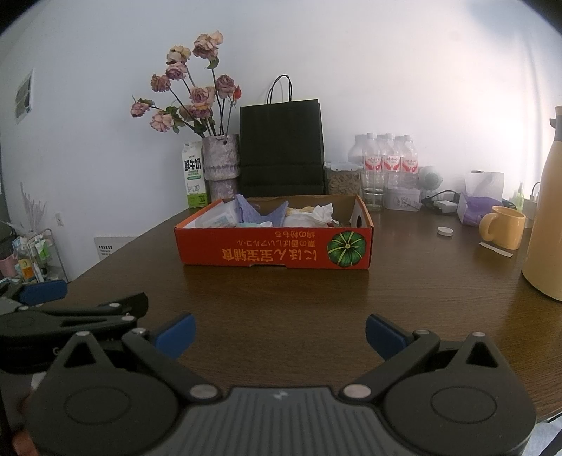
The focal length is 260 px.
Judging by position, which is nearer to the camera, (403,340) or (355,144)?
(403,340)

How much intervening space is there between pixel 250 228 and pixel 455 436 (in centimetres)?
38.2

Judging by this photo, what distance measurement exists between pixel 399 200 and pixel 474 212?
22.9cm

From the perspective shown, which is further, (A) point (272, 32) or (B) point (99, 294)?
(A) point (272, 32)

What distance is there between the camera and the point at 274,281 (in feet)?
1.291

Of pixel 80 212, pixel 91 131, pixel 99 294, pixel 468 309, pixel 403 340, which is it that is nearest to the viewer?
pixel 403 340

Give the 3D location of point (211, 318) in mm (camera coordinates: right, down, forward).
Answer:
(-90, 84, 319)

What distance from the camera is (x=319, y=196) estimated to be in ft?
1.934

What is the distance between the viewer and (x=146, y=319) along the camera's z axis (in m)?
0.315

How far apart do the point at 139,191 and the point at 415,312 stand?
1.151 meters

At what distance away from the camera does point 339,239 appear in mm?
384

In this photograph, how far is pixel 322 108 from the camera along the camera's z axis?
2.498 ft

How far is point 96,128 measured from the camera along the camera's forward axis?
37.06 inches

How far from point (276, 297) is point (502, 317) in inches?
12.73

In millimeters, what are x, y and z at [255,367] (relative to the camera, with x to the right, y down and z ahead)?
(-26, 114, 241)

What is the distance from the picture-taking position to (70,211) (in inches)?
46.81

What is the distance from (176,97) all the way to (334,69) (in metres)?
0.602

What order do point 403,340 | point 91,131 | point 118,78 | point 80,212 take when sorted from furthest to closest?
point 80,212 > point 91,131 > point 118,78 > point 403,340

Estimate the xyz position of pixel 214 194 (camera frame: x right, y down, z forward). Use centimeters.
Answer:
(-22.9, -20.0, 85.9)

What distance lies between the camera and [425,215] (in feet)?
2.137

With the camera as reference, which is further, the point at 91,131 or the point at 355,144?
the point at 91,131

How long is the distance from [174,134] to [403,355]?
3.514 ft

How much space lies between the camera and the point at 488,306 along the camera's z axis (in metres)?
0.279
